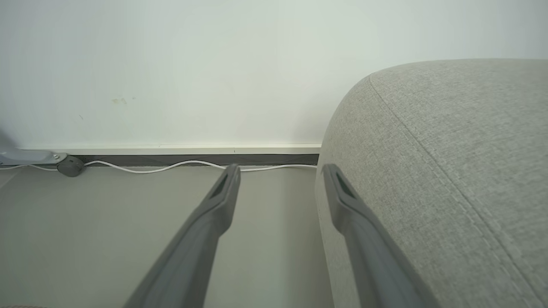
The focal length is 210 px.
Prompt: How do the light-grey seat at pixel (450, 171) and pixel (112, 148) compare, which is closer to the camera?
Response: The light-grey seat at pixel (450, 171).

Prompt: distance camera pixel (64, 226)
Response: 45.0 cm.

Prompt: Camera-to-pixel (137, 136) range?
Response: 54.6 cm.

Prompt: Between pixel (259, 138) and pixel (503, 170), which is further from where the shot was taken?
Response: Pixel (259, 138).

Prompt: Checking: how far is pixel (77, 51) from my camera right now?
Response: 40.2 cm.

